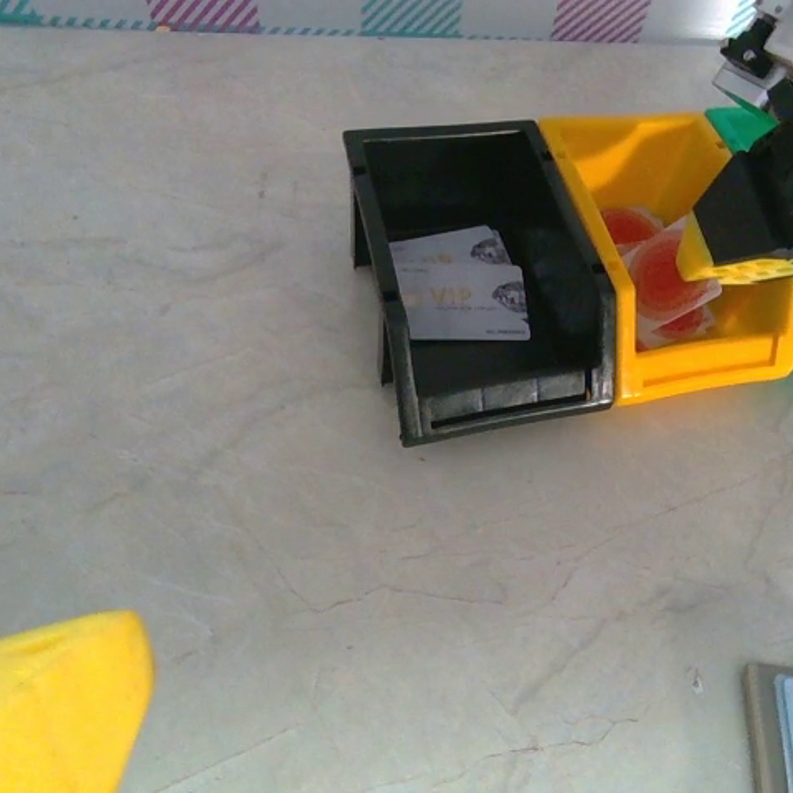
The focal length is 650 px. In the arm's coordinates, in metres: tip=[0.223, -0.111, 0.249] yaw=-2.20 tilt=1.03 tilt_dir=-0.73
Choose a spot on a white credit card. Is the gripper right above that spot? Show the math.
White credit card: at (455, 301)
Going straight down, the gripper lands at: (388, 759)
Error right in the image ≈ 0.026 m
Error up in the image ≈ 0.253 m
Image right, in the arm's axes = (cos(yaw), sin(yaw)) = (cos(-2.20), sin(-2.20)) = (-0.589, -0.808)
Image up, in the arm's axes = (-sin(yaw), cos(yaw)) = (0.808, -0.589)
Move = error right × image right + error up × image up = 0.026 × (-0.589, -0.808) + 0.253 × (0.808, -0.589) = (0.189, -0.170) m
New position = tip + move = (0.223, -0.111) + (0.189, -0.170) = (0.412, -0.281) m
Length of the move = √(0.189² + (-0.170)²) = 0.254 m
Lined up (within 0.02 m)? 0.254 ≥ 0.02, so no
